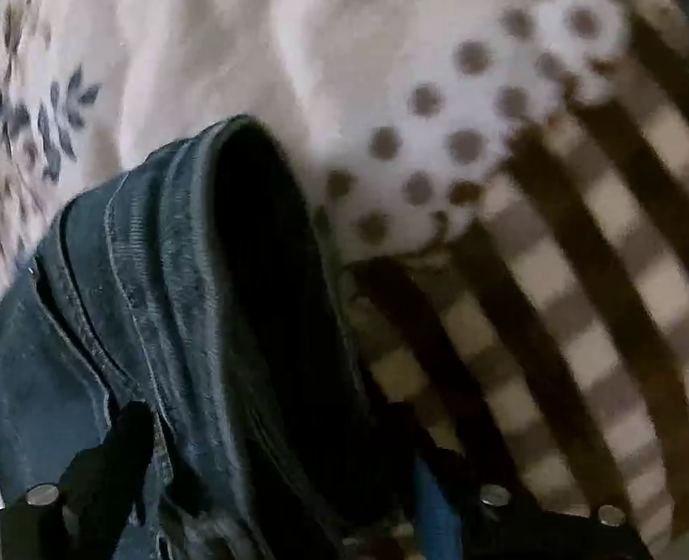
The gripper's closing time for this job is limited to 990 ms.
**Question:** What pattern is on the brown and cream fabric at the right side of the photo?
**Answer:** It has a checked, plaid-like pattern of brown and cream.

**Question:** Compute the depth of the surface at (164, 14) in camera coordinates. Answer in inches. Answer in JSON.
**Answer:** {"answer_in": 5.8}

**Question:** Which is the more distant of the jeans near (201, 313) and the surface at (185, 50)? Answer in JSON.
**Answer:** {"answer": "surface at (185, 50)"}

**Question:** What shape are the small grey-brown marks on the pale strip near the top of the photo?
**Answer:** They are round dots.

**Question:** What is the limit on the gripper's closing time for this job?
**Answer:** The gripper's closing time is limited to 990 ms.

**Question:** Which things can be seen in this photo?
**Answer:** Jeans, patterned fabric bedding, black gripper fingers

**Question:** depth of the spot near (271, 1)
Answer in inches. Answer in JSON.
**Answer:** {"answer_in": 5.1}

